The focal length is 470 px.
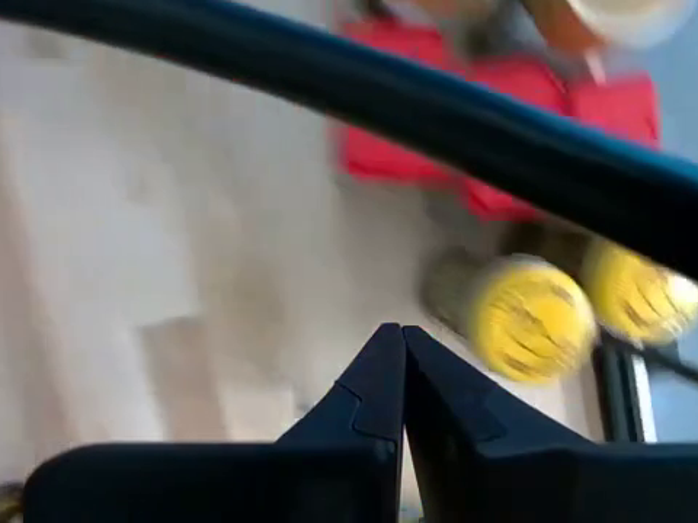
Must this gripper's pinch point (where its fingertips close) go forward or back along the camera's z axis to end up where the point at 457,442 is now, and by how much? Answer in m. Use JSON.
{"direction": "back", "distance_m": 0.046}

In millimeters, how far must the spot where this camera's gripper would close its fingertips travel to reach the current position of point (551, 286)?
102

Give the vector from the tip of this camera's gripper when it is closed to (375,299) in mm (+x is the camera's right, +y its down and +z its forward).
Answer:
(4, 4, 178)

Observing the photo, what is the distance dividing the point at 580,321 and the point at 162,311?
0.841 feet

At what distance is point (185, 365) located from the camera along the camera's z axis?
32.4 centimetres

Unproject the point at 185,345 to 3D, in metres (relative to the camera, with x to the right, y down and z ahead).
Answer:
(-0.112, 0.057, 0.323)

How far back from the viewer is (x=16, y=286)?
0.31 m

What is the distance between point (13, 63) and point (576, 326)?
356mm

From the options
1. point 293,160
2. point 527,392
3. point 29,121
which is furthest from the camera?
point 527,392

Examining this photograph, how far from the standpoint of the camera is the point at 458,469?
0.06 m

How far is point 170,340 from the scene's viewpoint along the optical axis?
0.32 meters

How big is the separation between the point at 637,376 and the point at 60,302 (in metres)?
0.41

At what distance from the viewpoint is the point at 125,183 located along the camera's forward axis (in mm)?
310

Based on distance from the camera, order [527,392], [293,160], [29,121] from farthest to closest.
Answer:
[527,392], [29,121], [293,160]

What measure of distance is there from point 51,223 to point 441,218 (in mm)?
251

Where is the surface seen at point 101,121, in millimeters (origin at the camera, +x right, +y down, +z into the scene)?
(-160, -91, 306)

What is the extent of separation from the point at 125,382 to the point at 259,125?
0.644ft

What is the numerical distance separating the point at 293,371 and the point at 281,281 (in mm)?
64

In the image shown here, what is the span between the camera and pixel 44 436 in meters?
0.32

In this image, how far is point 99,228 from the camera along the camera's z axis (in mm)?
311

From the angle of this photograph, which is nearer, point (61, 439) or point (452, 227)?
point (452, 227)

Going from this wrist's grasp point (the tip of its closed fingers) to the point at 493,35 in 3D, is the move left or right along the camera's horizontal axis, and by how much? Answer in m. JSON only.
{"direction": "right", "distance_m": 0.075}

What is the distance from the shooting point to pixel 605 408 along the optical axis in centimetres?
35.5

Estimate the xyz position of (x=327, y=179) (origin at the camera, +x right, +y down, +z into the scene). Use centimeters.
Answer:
(-1.2, -4.8, 27.8)

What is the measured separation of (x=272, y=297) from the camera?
326 millimetres

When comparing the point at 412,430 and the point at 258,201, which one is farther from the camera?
the point at 258,201
